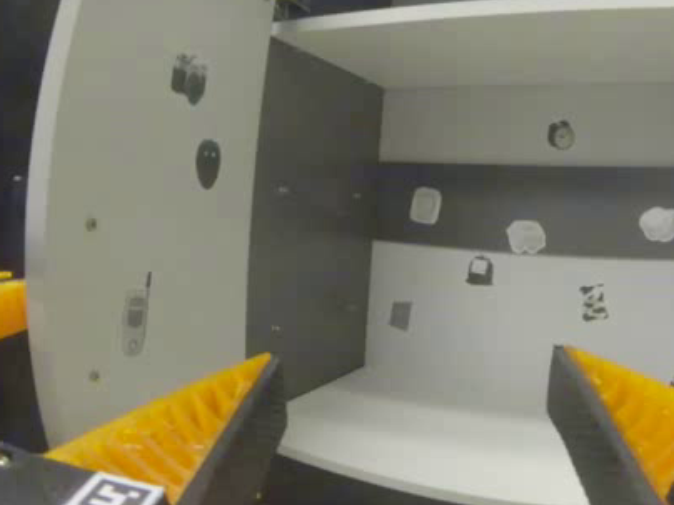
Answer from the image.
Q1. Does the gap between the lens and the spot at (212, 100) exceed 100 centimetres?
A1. No.

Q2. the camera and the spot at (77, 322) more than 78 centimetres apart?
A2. No.

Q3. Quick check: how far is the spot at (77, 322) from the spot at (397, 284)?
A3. 45.1 centimetres.

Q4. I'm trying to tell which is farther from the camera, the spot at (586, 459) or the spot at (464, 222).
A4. The spot at (464, 222).

